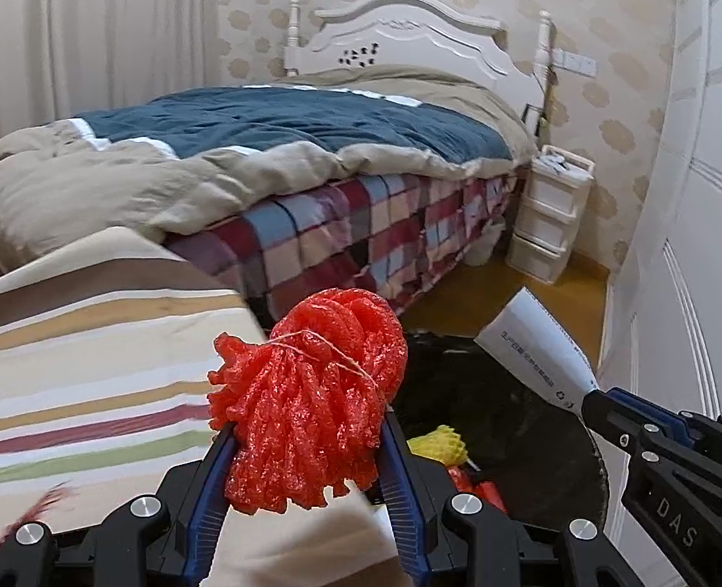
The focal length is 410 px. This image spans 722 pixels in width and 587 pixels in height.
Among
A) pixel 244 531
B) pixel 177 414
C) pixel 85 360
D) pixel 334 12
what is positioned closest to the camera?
pixel 244 531

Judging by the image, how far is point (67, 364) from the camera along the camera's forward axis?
0.22 meters

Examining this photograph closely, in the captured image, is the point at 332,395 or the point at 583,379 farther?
the point at 583,379

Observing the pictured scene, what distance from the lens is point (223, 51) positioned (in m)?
2.10

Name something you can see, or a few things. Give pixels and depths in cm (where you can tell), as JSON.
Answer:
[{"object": "dark red shred", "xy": [41, 503], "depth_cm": 13.8}, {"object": "red foam net", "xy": [311, 407]}, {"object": "striped table", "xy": [8, 387], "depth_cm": 19.5}, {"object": "yellow foam net", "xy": [437, 444]}, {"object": "bin", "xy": [520, 440], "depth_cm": 37.4}]

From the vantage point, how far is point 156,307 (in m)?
0.28

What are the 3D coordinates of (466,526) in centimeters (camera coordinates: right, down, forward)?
(2.2, 4.4, 6.7)

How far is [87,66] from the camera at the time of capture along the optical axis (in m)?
1.39

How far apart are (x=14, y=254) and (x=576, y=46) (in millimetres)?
2195

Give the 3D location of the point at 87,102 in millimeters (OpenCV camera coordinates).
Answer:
(-1293, -994, 1488)

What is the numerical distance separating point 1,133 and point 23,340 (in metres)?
1.76

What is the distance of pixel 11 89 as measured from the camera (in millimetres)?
1095

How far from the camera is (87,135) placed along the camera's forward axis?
770 mm

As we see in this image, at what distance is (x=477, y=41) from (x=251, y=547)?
7.135ft

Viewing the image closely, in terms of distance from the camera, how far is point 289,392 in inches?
4.09

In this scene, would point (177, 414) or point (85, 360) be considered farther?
point (85, 360)

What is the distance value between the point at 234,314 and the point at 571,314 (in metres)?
1.61

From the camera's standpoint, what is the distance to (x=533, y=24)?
1.53m
